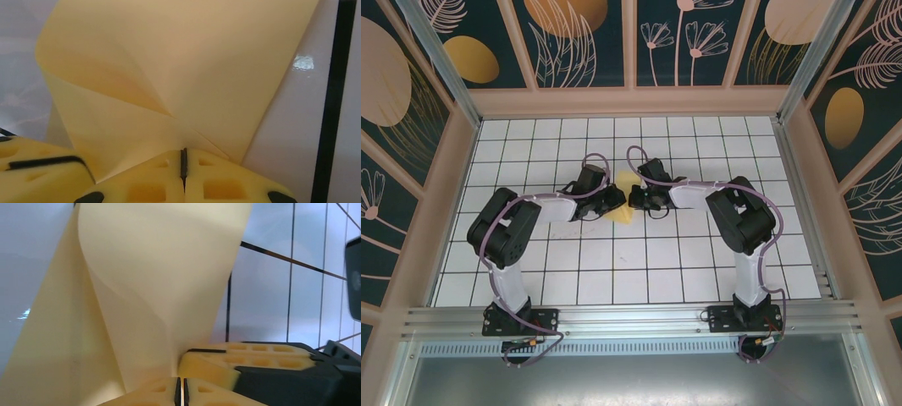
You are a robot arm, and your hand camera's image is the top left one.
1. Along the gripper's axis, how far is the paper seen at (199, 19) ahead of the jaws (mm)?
18 mm
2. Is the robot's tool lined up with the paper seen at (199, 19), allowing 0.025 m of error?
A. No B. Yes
A
